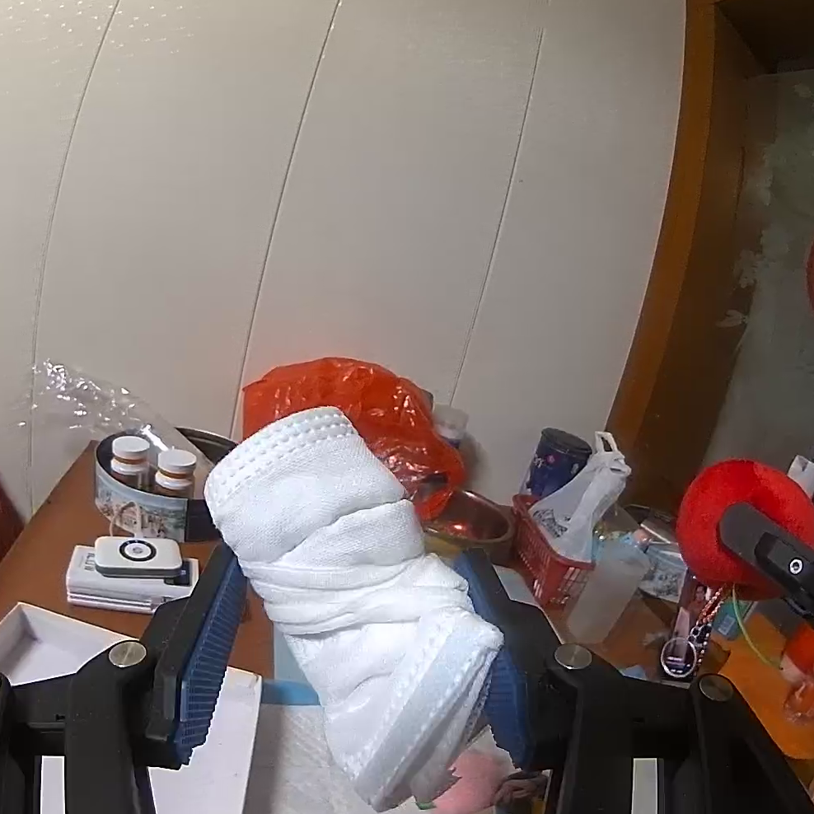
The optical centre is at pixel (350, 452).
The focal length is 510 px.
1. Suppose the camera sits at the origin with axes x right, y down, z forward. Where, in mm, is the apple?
(138, 34, 156)
